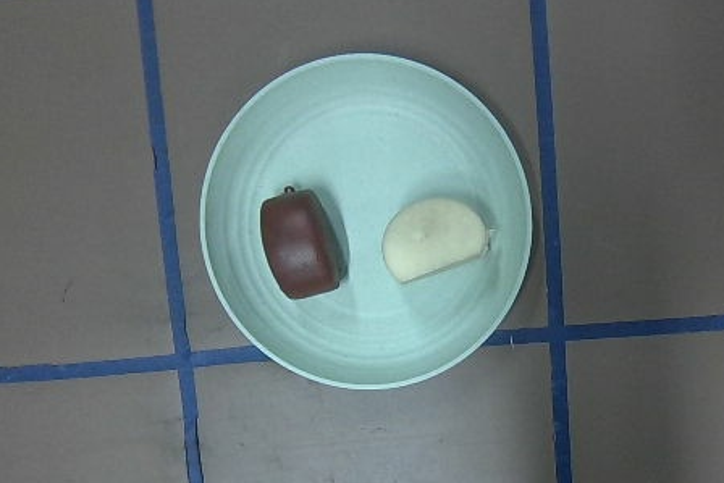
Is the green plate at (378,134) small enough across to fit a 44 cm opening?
yes
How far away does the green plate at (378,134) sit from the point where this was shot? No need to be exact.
47 cm
